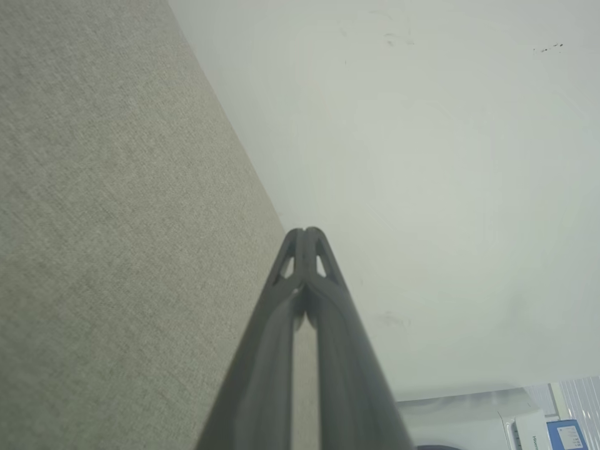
1. As seen in the photo, which lies farther from the camera: the spot at pixel (50, 116) or the spot at pixel (294, 67)?
The spot at pixel (294, 67)
2. The spot at pixel (340, 44) and the spot at pixel (501, 235): how much farther off is the second one in centimeters?
18.7cm
3. Report the depth difference of the spot at pixel (535, 234) with respect to the spot at pixel (197, 86). Give it in centimeters.
34.7cm
4. Work out how far the spot at pixel (227, 174) is from the camera's viewpoint. Give it in centimeters.
33.0cm
